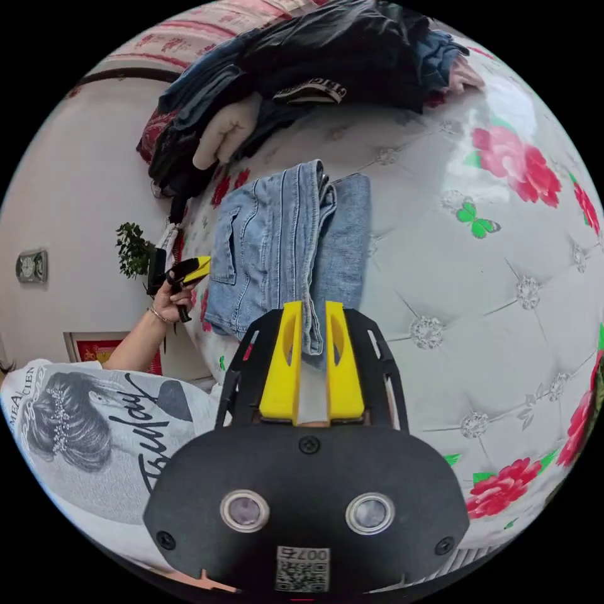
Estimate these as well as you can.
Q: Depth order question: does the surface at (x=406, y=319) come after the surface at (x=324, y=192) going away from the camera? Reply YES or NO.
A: NO
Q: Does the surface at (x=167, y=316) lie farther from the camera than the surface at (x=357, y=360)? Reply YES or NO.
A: YES
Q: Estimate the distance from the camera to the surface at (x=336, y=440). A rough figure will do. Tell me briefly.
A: That's 4 centimeters.
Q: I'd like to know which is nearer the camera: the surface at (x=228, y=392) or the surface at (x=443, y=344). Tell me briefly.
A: The surface at (x=228, y=392), I think.
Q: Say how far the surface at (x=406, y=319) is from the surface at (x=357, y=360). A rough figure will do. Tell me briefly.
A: roughly 11 centimeters
